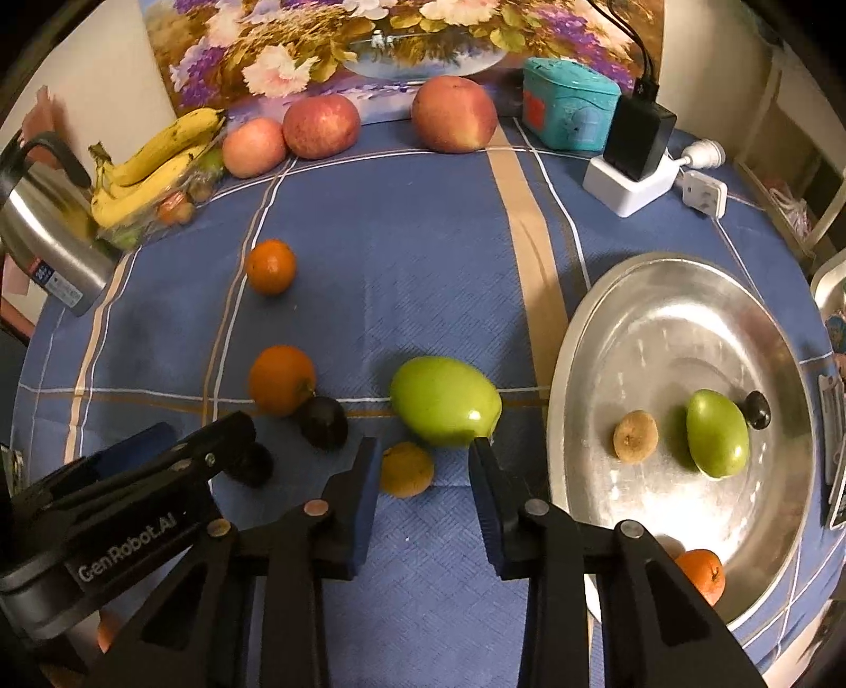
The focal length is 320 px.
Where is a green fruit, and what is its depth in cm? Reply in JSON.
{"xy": [442, 397], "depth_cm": 13.1}
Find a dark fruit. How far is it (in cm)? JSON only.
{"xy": [321, 419], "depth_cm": 14.5}
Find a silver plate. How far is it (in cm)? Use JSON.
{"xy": [665, 328], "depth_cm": 16.3}
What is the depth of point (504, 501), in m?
0.079
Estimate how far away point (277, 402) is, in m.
0.148
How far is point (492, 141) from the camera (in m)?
0.248
